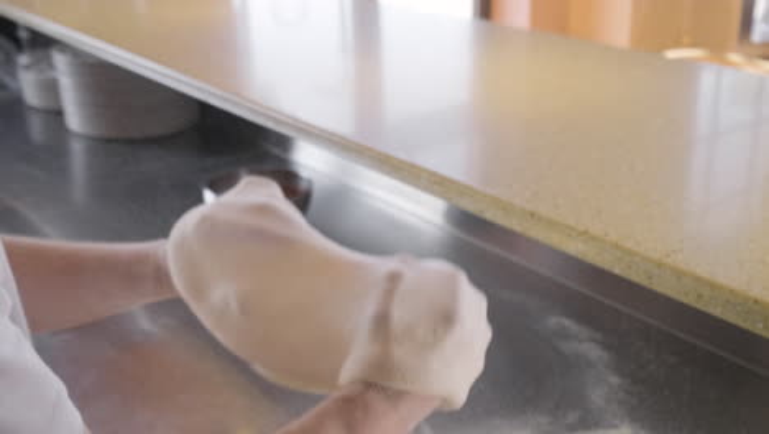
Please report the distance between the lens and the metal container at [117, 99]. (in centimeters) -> About 217.0 centimeters.
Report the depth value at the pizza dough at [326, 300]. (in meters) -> Maybe 1.297 meters.
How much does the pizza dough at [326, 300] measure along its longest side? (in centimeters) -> Somewhere around 31.9 centimeters.
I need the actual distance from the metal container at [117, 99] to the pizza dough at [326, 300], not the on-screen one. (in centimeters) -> Around 98.5 centimeters, point to point.
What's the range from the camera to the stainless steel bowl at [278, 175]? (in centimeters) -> That's 186.7 centimeters.
